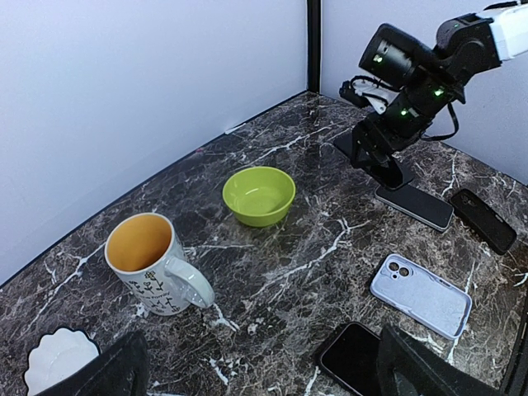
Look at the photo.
**Question:** So, is the lilac soft-plastic phone case near (418, 293) currently right of my fingers? (yes/no)
**Answer:** yes

**Question:** To reach the black glossy phone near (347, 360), does the orange-lined mug need to go left or right, judging by the image?
**Answer:** right

**Question:** Toward the black glossy phone: does the green bowl near (259, 193) go closer to the camera or farther from the camera?
**Answer:** closer

**Question:** Which way in the image should the gripper move, vertically, to close in on the black glossy phone? Reply with up or down.
**Answer:** down

**Question:** Does the lilac soft-plastic phone case near (418, 293) need to move down or up in the image so that it reaches the black glossy phone?
**Answer:** down

